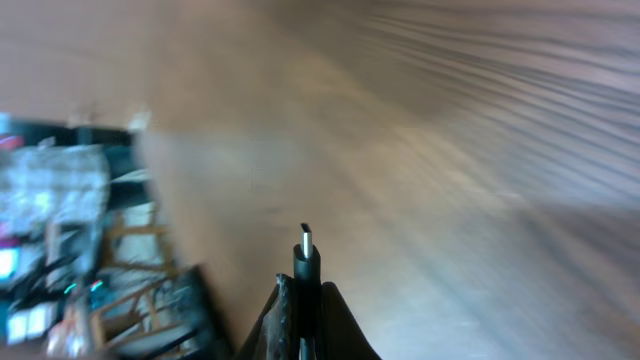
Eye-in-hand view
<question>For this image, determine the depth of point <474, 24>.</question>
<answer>I'd estimate 204mm.</answer>
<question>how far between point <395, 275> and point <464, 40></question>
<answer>Straight line: 172mm.</answer>
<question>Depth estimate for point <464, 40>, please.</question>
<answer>Its depth is about 209mm.</answer>
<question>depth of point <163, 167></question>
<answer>Close to 618mm.</answer>
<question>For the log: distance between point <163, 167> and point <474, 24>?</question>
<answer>~576mm</answer>
